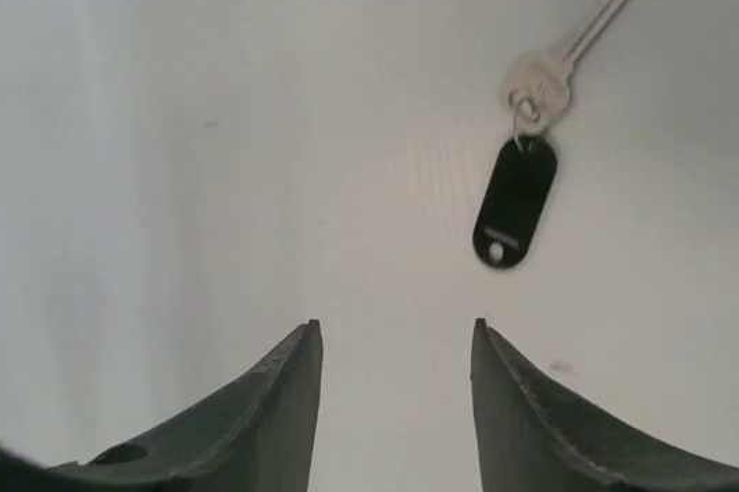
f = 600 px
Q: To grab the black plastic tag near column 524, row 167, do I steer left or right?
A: right
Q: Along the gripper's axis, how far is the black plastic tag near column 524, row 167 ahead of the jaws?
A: 7.7 cm
